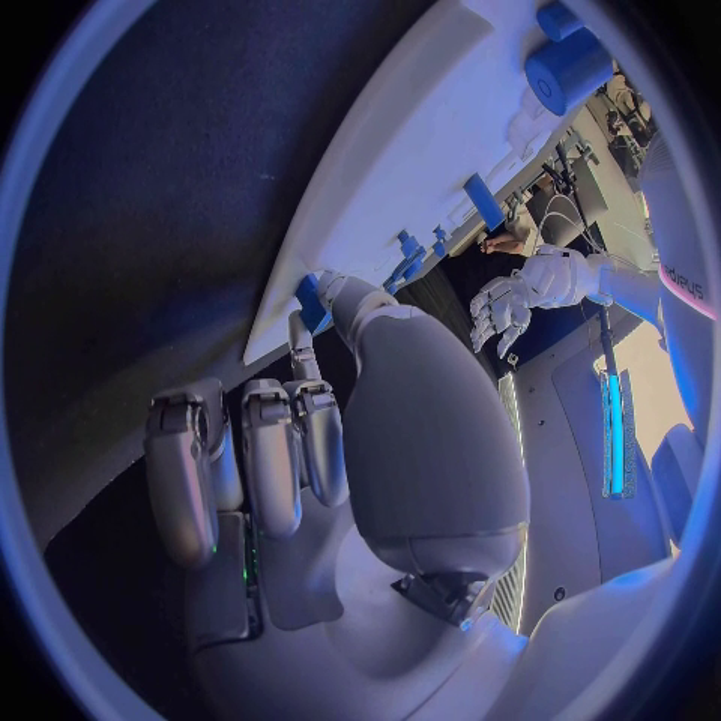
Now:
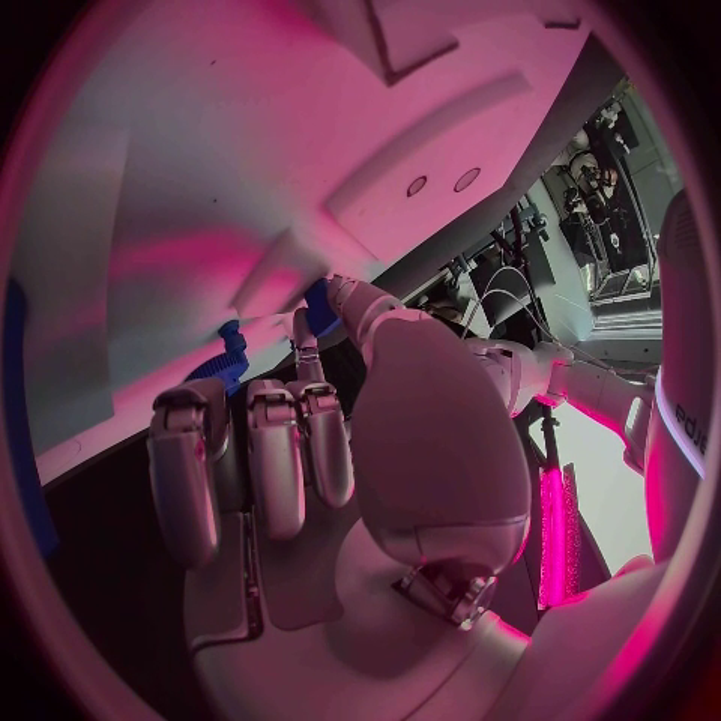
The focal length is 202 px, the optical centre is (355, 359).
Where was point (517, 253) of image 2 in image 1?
[566, 181]
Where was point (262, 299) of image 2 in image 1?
[457, 212]
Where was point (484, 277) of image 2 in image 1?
[540, 205]
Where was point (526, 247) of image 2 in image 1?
[573, 175]
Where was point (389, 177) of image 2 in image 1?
[506, 166]
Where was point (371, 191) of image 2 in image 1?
[500, 171]
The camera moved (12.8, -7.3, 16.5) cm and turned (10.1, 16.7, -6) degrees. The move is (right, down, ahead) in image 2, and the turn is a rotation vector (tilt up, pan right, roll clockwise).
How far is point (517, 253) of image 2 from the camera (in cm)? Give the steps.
In image 1: (566, 181)
Lens distortion: too large to triangulate
Depth by eye ≈ 58.7 cm
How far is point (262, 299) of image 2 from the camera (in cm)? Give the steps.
In image 1: (457, 212)
Lens distortion: too large to triangulate
Depth by eye ≈ 10.7 cm
